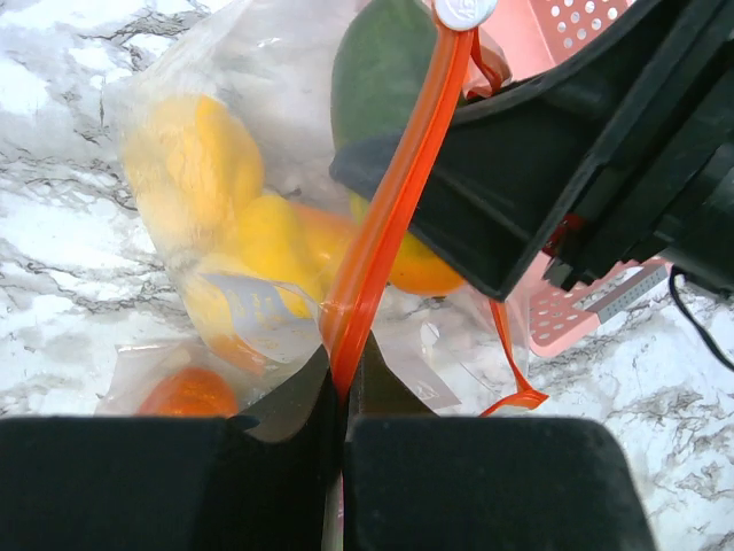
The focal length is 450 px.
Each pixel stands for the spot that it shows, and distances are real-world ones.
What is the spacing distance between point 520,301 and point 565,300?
0.038m

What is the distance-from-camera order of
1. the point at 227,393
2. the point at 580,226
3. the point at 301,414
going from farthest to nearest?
1. the point at 227,393
2. the point at 580,226
3. the point at 301,414

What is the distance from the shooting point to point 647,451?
0.470 metres

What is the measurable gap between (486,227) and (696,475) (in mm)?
524

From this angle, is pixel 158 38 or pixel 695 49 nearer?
pixel 695 49

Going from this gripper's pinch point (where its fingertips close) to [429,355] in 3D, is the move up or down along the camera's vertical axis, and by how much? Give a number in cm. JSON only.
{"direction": "down", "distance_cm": 4.5}

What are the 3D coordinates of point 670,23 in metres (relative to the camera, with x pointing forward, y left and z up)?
(0.110, -0.074, 0.064)

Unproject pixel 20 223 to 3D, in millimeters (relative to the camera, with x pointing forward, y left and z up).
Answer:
(292, 231, 38)

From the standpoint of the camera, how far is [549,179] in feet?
0.444

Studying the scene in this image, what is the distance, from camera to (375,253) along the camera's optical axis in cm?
10.7

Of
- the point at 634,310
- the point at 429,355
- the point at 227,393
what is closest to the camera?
the point at 227,393

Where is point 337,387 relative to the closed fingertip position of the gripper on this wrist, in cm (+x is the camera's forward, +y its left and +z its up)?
(-5.6, 0.0, -0.3)

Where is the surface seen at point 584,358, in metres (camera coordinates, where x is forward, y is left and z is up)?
(0.441, -0.210, -0.076)

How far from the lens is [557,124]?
12.9 cm

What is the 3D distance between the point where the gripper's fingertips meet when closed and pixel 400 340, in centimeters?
23.4

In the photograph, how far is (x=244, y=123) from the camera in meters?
0.337

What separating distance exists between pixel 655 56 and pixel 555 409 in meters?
0.387

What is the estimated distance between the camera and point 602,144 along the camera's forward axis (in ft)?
0.382

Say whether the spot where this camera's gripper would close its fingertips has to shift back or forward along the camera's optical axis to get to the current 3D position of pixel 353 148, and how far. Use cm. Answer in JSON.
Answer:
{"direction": "forward", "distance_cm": 2.1}

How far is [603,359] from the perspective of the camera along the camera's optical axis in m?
0.449

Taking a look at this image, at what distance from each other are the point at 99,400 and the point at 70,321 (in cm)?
5.7

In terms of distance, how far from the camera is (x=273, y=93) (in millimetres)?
343

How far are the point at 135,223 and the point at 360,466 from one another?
332 millimetres

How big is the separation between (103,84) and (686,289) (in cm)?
57.5

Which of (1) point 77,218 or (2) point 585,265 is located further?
(1) point 77,218

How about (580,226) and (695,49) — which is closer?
(695,49)

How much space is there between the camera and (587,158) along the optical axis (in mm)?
120
